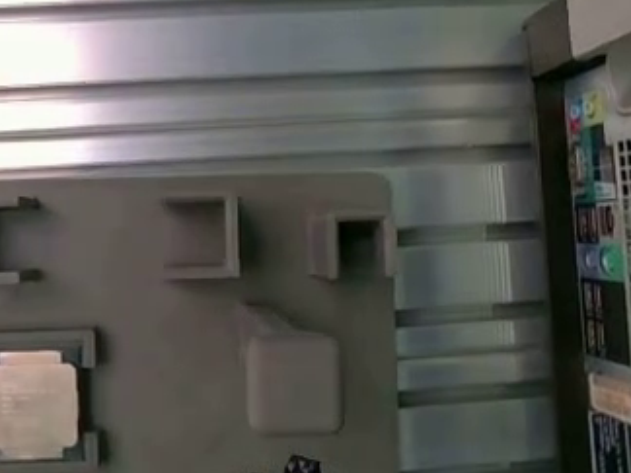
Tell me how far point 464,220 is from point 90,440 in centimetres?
21.0

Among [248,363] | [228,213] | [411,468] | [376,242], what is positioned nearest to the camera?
[248,363]

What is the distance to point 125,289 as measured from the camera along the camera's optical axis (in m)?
0.362

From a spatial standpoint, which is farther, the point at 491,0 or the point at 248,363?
the point at 491,0

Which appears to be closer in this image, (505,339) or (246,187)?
(246,187)

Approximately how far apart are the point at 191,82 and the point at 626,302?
0.221 metres

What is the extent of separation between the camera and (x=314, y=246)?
1.189ft

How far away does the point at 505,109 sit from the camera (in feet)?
1.314

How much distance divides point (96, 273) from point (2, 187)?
6.1 cm

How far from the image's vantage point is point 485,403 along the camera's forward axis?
0.400m

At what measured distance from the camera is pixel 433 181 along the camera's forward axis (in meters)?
0.395

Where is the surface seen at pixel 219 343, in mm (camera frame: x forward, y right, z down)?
(369, -46, 51)

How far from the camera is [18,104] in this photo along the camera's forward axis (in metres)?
0.360

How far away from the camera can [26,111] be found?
14.20 inches

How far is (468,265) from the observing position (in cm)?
39.8

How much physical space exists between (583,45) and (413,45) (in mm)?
86

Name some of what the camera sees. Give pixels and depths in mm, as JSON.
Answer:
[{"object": "grey fixture", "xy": [168, 372], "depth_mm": 366}, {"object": "cpu", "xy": [32, 409], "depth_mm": 341}]

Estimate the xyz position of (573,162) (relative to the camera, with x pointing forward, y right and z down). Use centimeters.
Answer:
(37.8, 12.0, -3.5)
